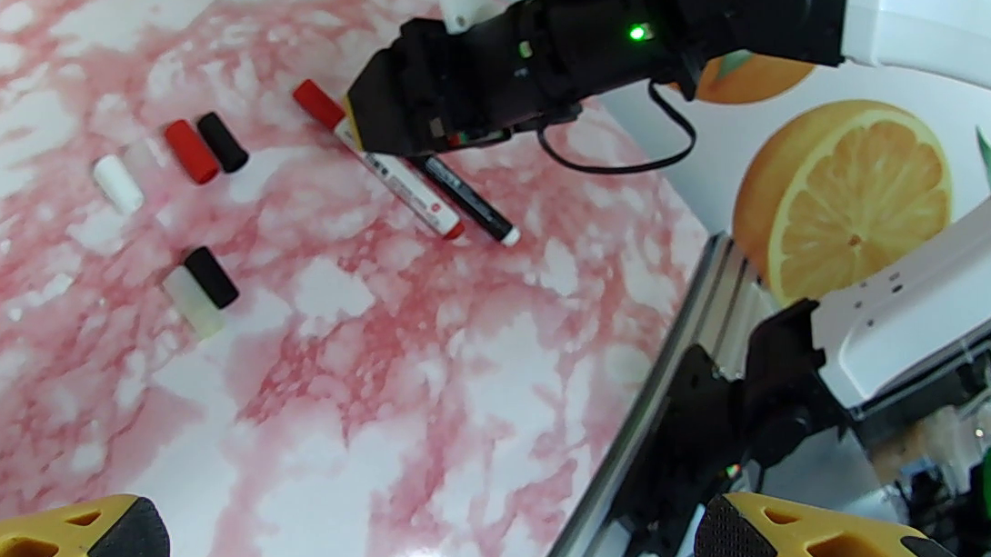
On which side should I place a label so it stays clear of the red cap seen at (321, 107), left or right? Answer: right
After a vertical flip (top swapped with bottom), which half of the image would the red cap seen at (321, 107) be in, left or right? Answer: left
